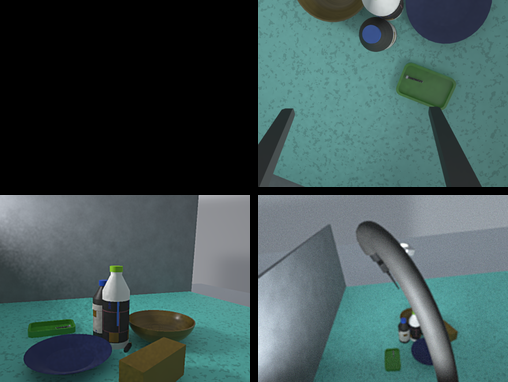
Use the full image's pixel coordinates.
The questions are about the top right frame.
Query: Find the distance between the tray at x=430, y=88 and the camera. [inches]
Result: 21.3
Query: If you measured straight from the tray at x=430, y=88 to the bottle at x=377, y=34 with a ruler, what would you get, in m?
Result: 0.214
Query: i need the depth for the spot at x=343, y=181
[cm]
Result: 63.6
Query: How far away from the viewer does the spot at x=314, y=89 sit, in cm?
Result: 58.5
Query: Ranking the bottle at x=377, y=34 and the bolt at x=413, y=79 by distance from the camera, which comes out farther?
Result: bolt
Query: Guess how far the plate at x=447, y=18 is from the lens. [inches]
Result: 19.7
